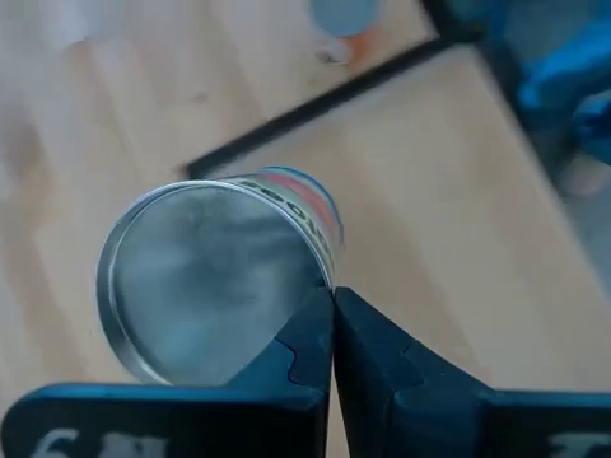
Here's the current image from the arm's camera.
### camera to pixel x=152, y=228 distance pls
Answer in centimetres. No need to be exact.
12 cm

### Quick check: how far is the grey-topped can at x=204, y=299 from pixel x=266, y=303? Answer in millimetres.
20 mm

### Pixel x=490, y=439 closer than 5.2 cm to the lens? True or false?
true

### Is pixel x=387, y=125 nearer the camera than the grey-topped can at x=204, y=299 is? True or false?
false

